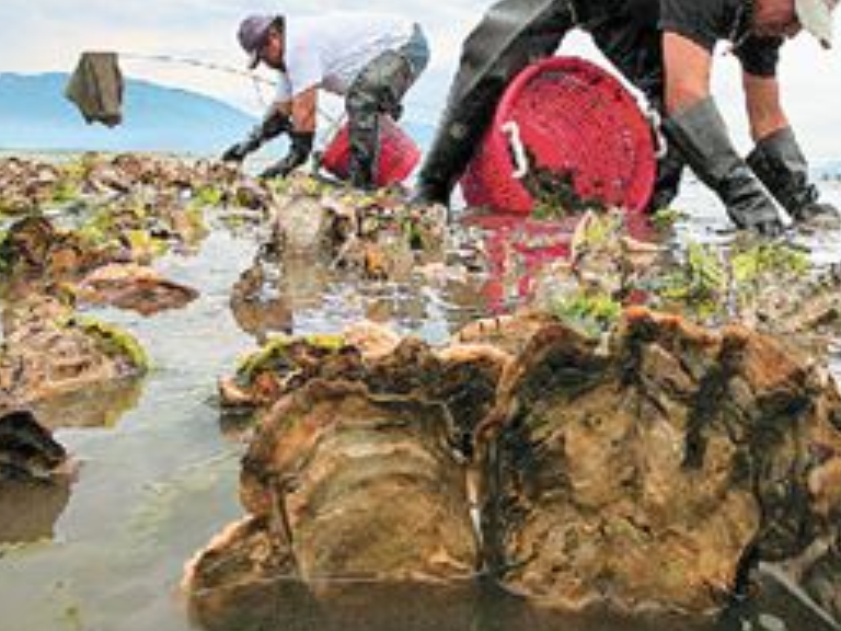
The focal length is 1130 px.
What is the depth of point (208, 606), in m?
1.062
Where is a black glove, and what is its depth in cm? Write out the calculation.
Position in the image: (721, 165)
Edges: (678, 113), (770, 231)
Span in the image = √((770 − 678)² + (231 − 113)²) = 150 px
Actual span ≈ 38.5 cm
Distance = focal length × actual span / span in the image = 1130 × 38.5 / 150 = 290.0 cm
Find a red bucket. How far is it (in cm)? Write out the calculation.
Position in the image: (563, 139)
Edges: (471, 162), (648, 126)
Span in the image = √((648 − 471)² + (162 − 126)²) = 181 px
Actual span ≈ 50.3 cm
Distance = focal length × actual span / span in the image = 1130 × 50.3 / 181 = 314.0 cm
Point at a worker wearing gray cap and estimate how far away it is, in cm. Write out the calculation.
Position in the image: (661, 44)
Edges: (464, 54), (832, 34)
Span in the image = √((832 − 464)² + (54 − 34)²) = 369 px
Actual span ≈ 99.0 cm
Distance = focal length × actual span / span in the image = 1130 × 99.0 / 369 = 303.2 cm
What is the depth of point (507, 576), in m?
1.091
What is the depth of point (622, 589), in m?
1.076
